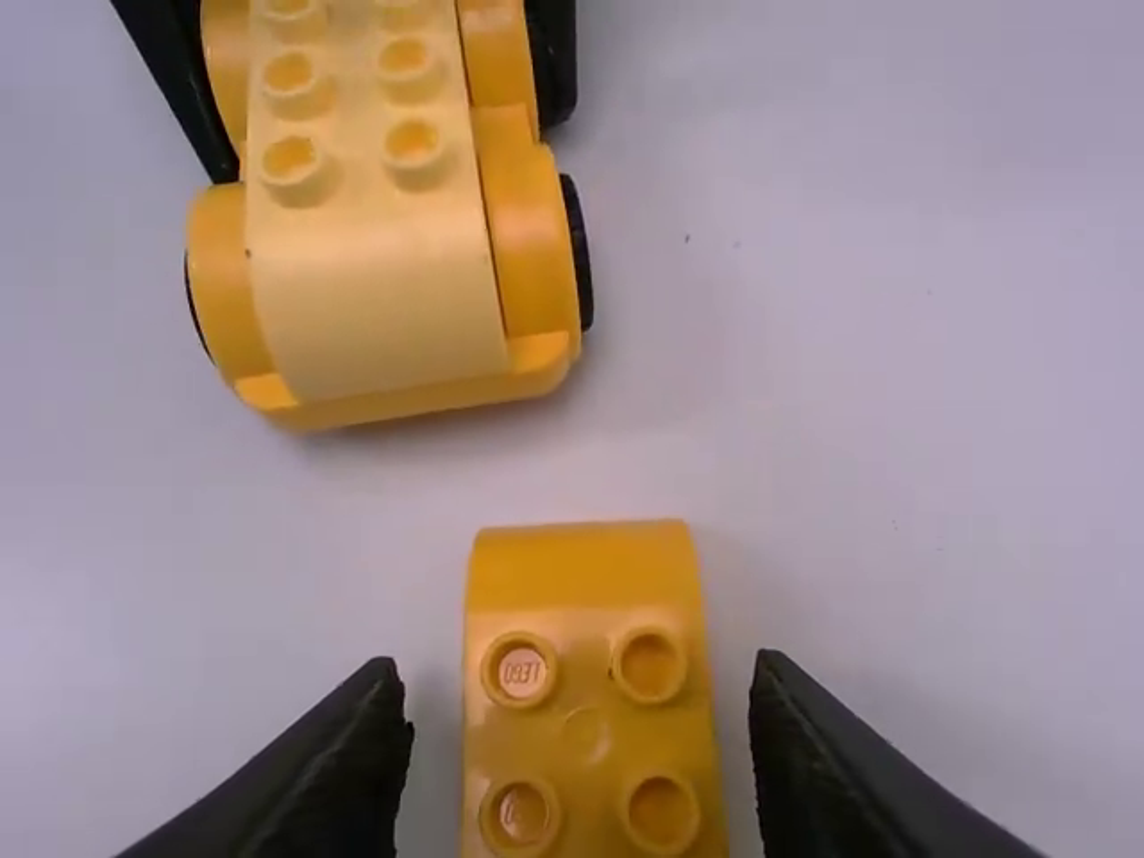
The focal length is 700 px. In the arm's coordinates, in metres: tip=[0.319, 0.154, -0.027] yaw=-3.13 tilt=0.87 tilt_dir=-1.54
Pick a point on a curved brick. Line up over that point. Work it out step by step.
Curved brick: pixel (587, 590)
Going straight down, the gripper lands at: (579, 694)
Offset right in the picture ≈ 0.001 m
Offset up in the picture ≈ 0.012 m
Picture right, in the arm's axes = (cos(yaw), sin(yaw)) = (cos(-3.13), sin(-3.13)) = (-1.000, -0.012)
Picture up, in the arm's axes = (-sin(yaw), cos(yaw)) = (0.012, -1.000)
Move = offset right * picture right + offset up * picture up = 0.001 * (-1.000, -0.012) + 0.012 * (0.012, -1.000) = (-0.001, -0.012) m
New position = tip + move = (0.319, 0.154) + (-0.001, -0.012) = (0.318, 0.142) m
Length of the move = sqrt((-0.001)^2 + (-0.012)^2) = 0.012 m
Lined up before moving (within 0.02 m)? 0.012 < 0.02, so yes
